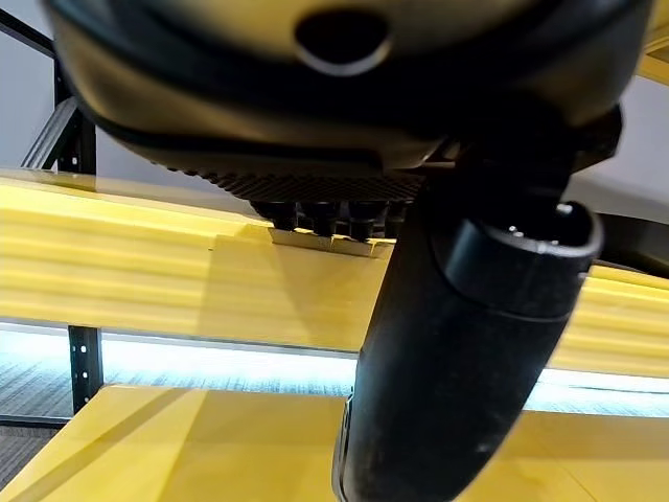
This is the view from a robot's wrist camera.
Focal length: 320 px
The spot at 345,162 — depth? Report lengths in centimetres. 5.9
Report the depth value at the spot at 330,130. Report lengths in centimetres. 5.4
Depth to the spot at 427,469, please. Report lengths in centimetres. 7.5
